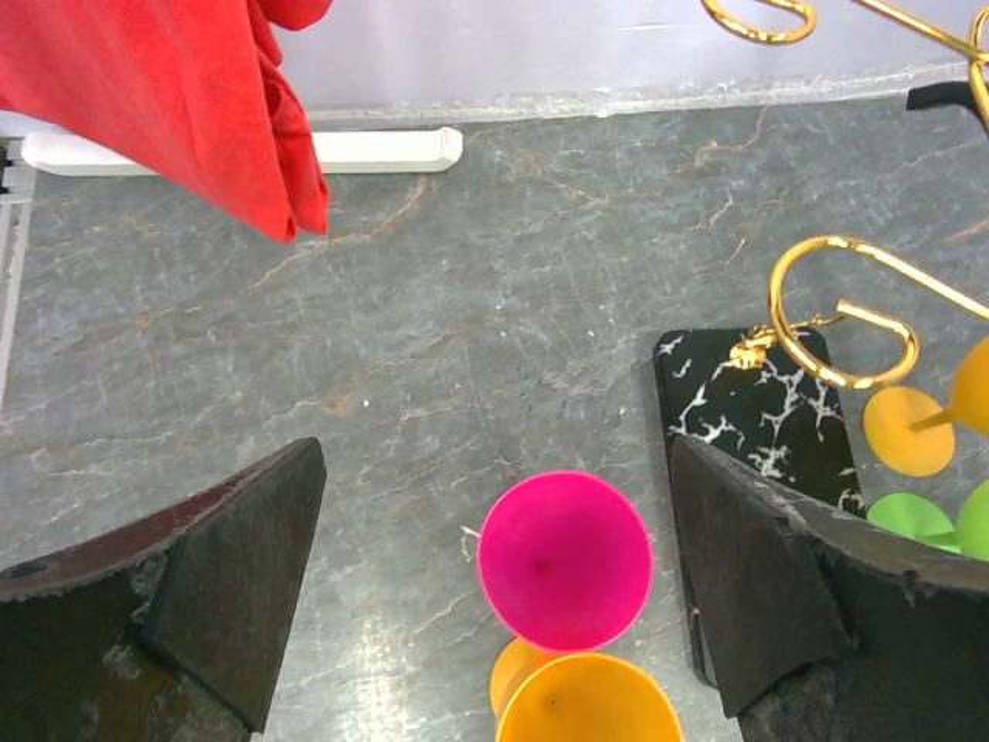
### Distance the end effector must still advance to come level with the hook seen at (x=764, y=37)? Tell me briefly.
Close to 6.9 inches.

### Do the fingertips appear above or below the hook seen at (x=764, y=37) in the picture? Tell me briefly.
The fingertips appear below the hook seen at (x=764, y=37) in the picture.

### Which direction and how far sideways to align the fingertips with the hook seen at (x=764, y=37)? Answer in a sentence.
That's 4.3 inches to the right.

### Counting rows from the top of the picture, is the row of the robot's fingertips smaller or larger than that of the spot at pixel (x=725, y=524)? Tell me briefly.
The row number is smaller for the robot's fingertips.

